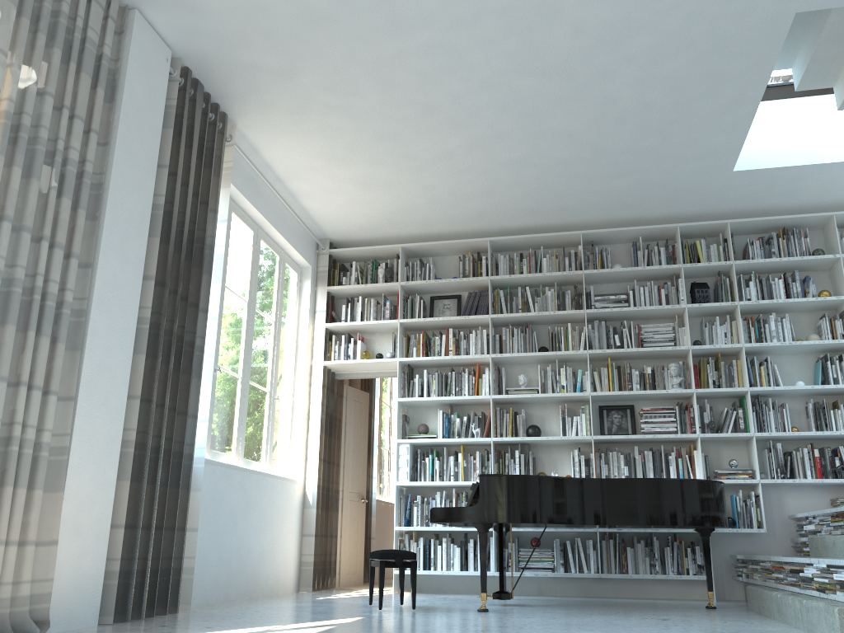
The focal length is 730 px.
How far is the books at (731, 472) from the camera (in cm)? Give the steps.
Endpoints: (714, 472), (753, 471)
Actual span ≈ 31.8 cm
Span in pixels = sqrt((753 - 714)^2 + (472 - 471)^2) = 39 px
Distance = focal length * actual span / span in pixels = 730 * 31.8 / 39 = 595.2 cm
